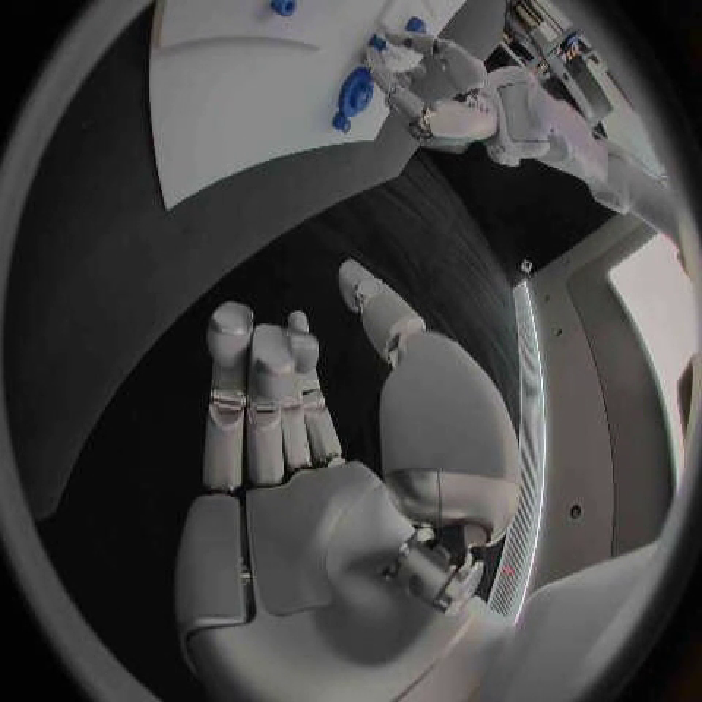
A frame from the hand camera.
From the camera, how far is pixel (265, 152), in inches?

6.9 in.

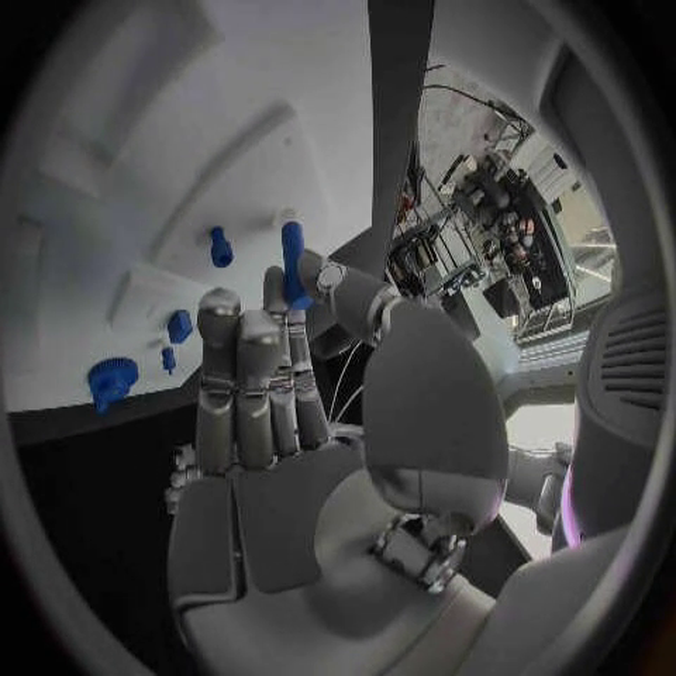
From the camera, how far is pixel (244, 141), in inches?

2.8 in.

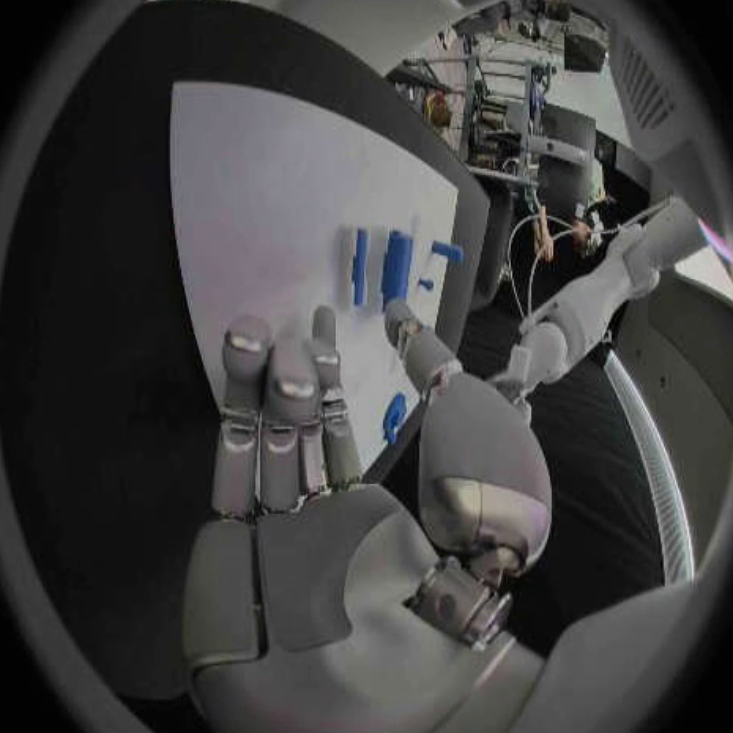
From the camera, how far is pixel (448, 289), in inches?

16.9 in.

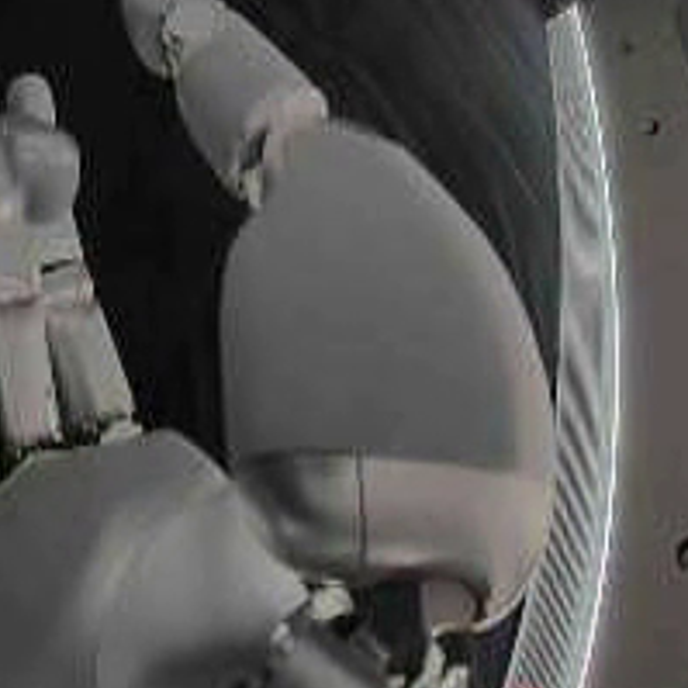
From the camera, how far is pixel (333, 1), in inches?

41.0 in.

